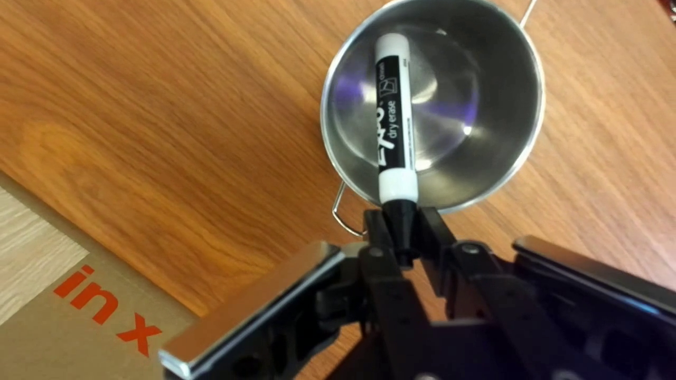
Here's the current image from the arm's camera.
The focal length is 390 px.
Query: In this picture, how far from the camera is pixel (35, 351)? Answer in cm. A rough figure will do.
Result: That's 19 centimetres.
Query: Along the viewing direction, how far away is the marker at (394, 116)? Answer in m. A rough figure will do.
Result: Depth: 0.18 metres.
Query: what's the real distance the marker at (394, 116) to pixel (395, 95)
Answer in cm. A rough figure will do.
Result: 1 centimetre
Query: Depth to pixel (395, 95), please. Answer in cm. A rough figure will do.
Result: Approximately 18 centimetres.
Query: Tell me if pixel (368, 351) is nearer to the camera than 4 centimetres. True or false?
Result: false
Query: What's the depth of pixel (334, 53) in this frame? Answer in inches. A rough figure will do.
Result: Roughly 9 inches.
